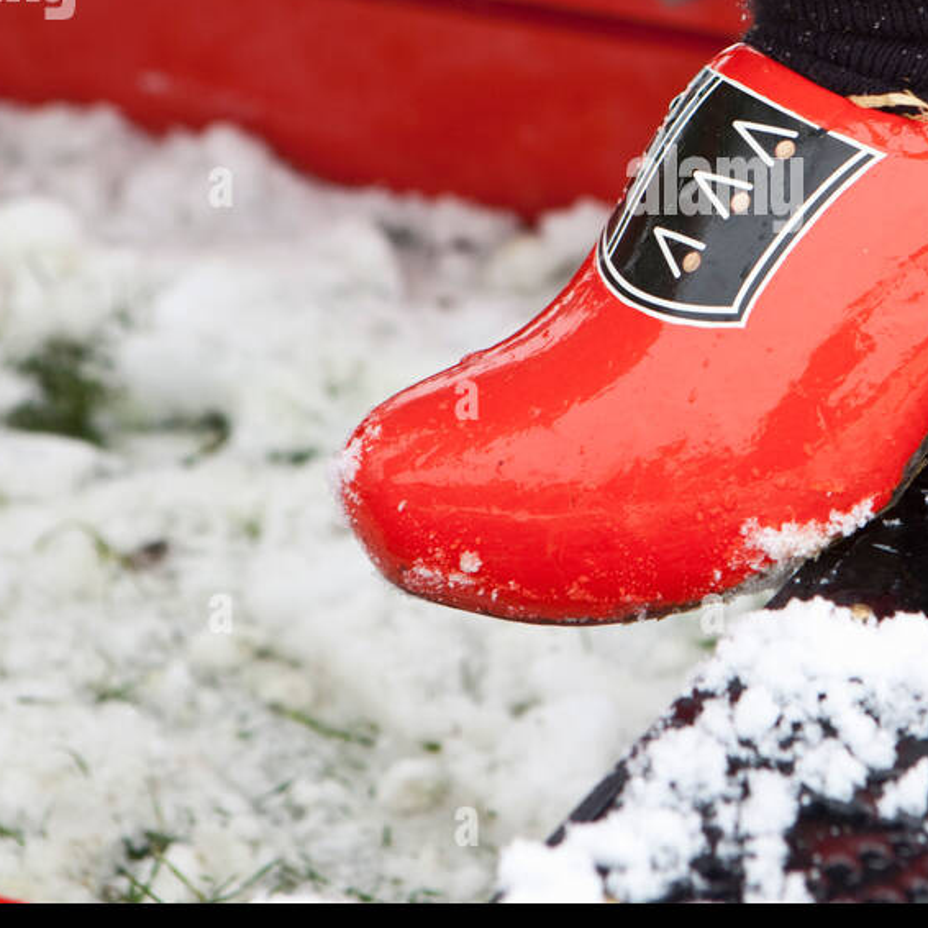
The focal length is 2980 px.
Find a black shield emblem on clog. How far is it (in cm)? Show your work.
Location: (722, 204)
Edge pixels: (628, 302), (802, 118)
Size in pixels = √((802 − 628)² + (302 − 118)²) = 253 px
Actual size ≈ 5.8 cm
Depth = focal length × actual size / size in pixels = 2980 × 5.8 / 253 = 68.3 cm
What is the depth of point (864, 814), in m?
0.62
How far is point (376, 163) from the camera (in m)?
1.06
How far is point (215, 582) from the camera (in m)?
0.84
